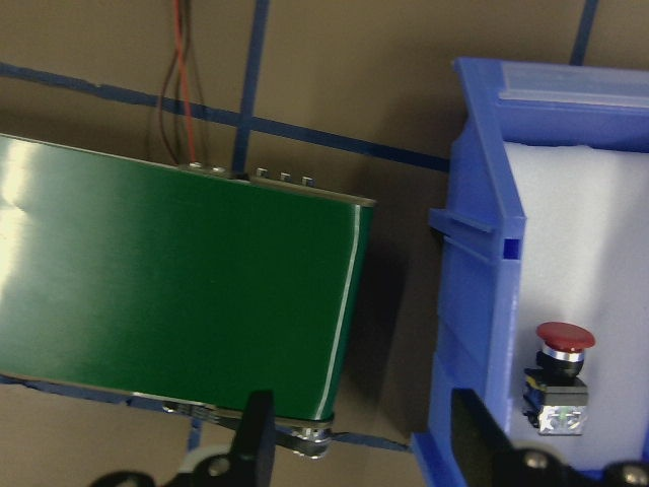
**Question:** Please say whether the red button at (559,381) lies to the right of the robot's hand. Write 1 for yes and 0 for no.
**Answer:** 1

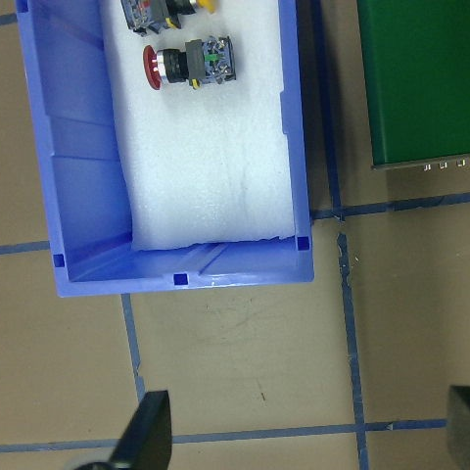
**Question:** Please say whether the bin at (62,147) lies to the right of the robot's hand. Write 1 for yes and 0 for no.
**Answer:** 0

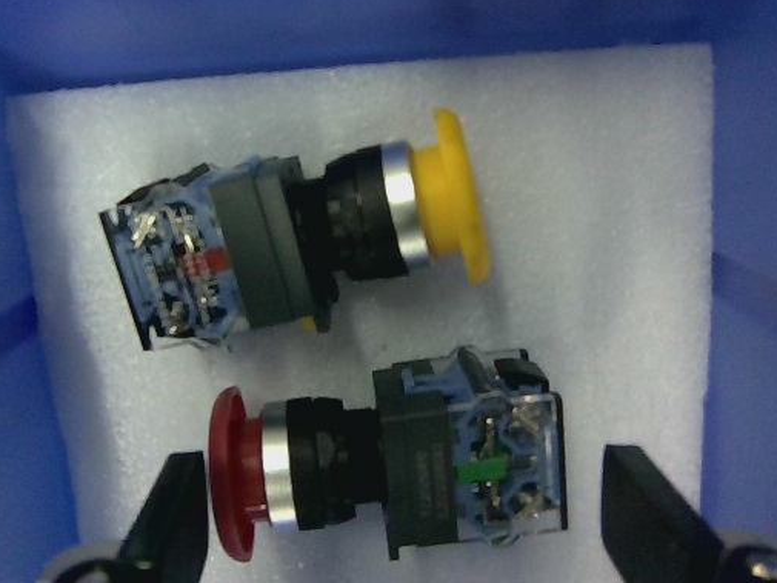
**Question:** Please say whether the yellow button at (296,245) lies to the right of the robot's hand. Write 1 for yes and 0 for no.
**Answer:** 0

